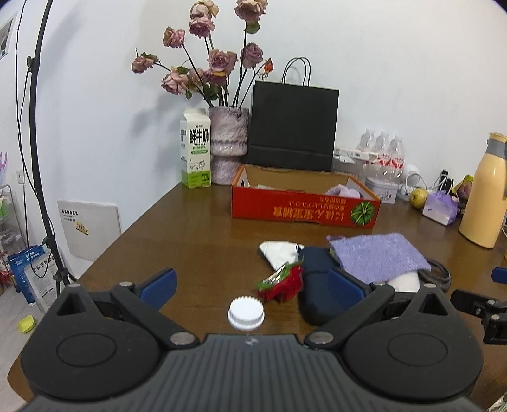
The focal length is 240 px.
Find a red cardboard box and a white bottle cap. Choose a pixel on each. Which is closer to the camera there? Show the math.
Red cardboard box: at (265, 193), depth ~ 47.4 cm
White bottle cap: at (245, 315), depth ~ 23.4 cm
Depths: 23.4 < 47.4
Closer: white bottle cap
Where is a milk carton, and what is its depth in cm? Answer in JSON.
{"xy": [194, 127], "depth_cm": 61.6}
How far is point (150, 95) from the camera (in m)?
0.733
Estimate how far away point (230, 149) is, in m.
0.672
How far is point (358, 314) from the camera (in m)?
0.070
